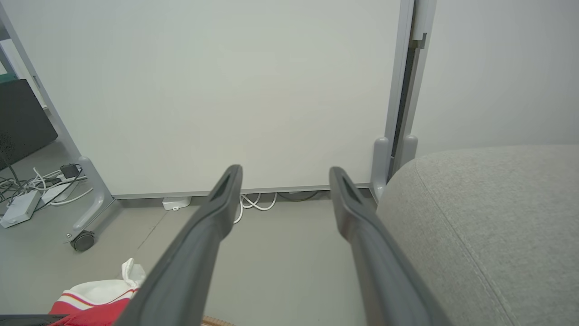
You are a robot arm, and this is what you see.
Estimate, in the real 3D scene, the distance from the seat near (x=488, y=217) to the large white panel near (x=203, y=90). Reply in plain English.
A straight line from the seat near (x=488, y=217) to the large white panel near (x=203, y=90) would be 61.8 centimeters long.
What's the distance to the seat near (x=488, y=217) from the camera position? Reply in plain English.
The depth of the seat near (x=488, y=217) is 22.2 centimeters.
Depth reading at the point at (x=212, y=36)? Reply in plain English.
Seen from the camera, the point at (x=212, y=36) lies at a depth of 51.7 centimeters.
